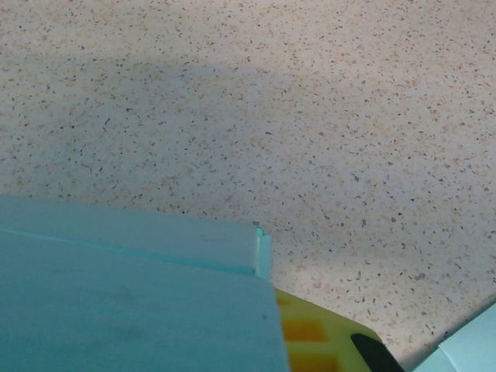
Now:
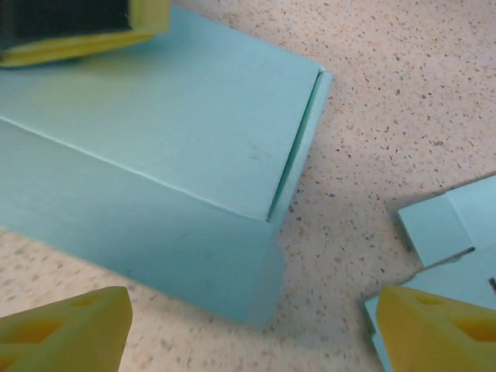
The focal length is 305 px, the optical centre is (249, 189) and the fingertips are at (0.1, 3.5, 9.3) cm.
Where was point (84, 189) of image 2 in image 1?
out of view
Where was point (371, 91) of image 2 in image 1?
[334, 231]
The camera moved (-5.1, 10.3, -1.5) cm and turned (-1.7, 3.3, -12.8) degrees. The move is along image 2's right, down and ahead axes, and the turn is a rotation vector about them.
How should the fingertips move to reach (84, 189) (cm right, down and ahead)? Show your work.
Match in image 1: out of view, so can't triangulate
Estimated depth ≈ 12.4 cm
Right of the camera = (x - centre x) × depth / focal length = (84 - 249) × 12.4 / 305 = -6.7 cm
Down from the camera = (y - centre y) × depth / focal length = (189 - 189) × 12.4 / 305 = 0.0 cm
From the fingertips = (right, down, depth) - fingertips = (-6.7, 0.0, 12.4) - (0.1, 3.5, 9.3) = (-6.8, -3.5, 3.1) cm
Between the fingers? no
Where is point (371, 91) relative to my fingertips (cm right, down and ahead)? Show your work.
Match in image 1: (334, 231)
Lens distortion: small
Without the rotation = (334, 231) rotated by (1.7, -3.3, 12.8) degrees = (305, 237)
Parallax in y = 237 - 91 = 146 px
Pixels from centre = 237 - 189 = 48 px
Depth = (focal length × move down - pixels from centre × move ahead) / parallax = (305 × 10.3 - 48 × (-1.5)) / 146 = (3141.5 - (-72)) / 146 = 3213.5 / 146 = 22.0 cm
Right of the camera = (x - centre x) × depth / focal length = (371 - 249) × 22.0 / 305 = 8.8 cm
Down from the camera = (y - centre y) × depth / focal length = (91 - 189) × 22.0 / 305 = -7.1 cm
From the fingertips = (right, down, depth) - fingertips = (8.8, -7.1, 22.0) - (0.1, 3.5, 9.3) = (8.7, -10.6, 12.7) cm
Between the fingers? no
